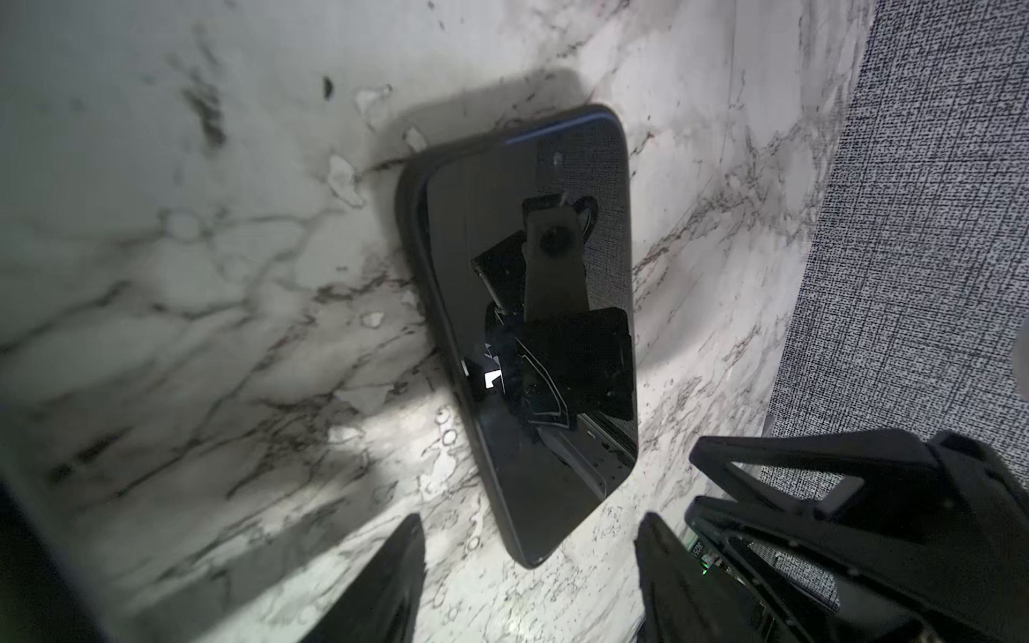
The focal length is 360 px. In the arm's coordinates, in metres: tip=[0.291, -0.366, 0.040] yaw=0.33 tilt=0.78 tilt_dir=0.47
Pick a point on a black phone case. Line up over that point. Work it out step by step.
Black phone case: pixel (409, 223)
Going straight down, the gripper lands at: (453, 471)
Gap right in the picture ≈ -0.009 m
Gap up in the picture ≈ 0.074 m
Picture right, in the arm's axes = (cos(yaw), sin(yaw)) = (cos(0.33), sin(0.33)) = (0.946, 0.324)
Picture up, in the arm's axes = (-sin(yaw), cos(yaw)) = (-0.324, 0.946)
Move = gap right × picture right + gap up × picture up = -0.009 × (0.946, 0.324) + 0.074 × (-0.324, 0.946) = (-0.032, 0.067) m
Target = tip + move = (0.291, -0.366) + (-0.032, 0.067) = (0.259, -0.299) m
Length of the move = √((-0.032)² + 0.067²) = 0.074 m
Lined up before the move (within 0.02 m)? 0.074 ≥ 0.02, so no
